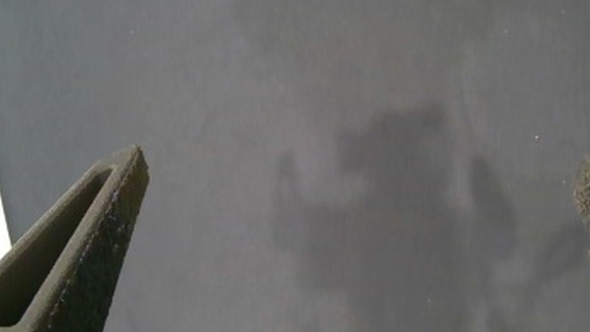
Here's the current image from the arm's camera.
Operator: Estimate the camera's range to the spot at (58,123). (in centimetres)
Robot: Looks like 34.0 centimetres.
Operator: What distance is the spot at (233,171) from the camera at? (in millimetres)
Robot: Roughly 324 millimetres.
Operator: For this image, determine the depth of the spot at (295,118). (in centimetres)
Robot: That's 31.4 centimetres.
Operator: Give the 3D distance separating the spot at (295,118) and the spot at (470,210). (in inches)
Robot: Straight line: 4.3 inches.
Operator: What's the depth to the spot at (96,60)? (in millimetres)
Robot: Its depth is about 331 millimetres.
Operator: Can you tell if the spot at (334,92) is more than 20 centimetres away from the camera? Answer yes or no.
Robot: yes
